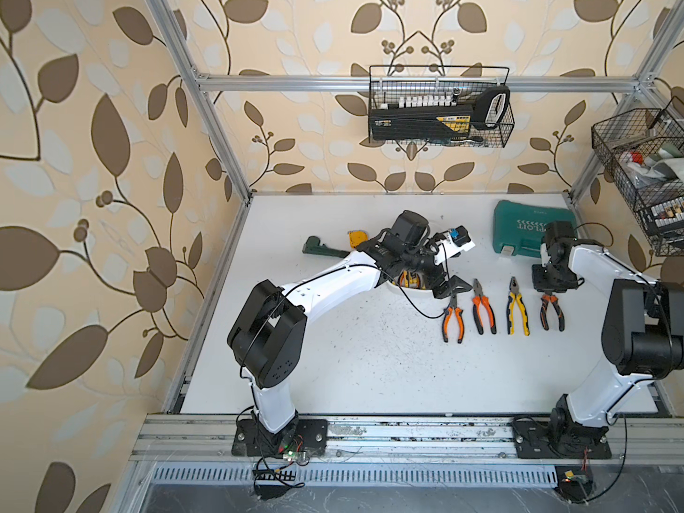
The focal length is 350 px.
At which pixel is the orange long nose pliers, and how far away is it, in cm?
(448, 310), 93.5 cm
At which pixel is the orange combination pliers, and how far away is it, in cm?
(479, 297), 96.1 cm
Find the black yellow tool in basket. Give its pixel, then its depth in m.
(463, 114), 0.828 m
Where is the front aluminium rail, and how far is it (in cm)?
(170, 440), 76.4 cm
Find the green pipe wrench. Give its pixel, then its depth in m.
(312, 245), 1.070 m
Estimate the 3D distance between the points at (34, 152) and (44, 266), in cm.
18.1
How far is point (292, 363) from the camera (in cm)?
49.6
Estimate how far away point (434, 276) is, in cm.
72.9
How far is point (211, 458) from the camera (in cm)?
73.9
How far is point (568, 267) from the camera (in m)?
0.708
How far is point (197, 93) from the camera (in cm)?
94.5
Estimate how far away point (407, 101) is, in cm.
84.4
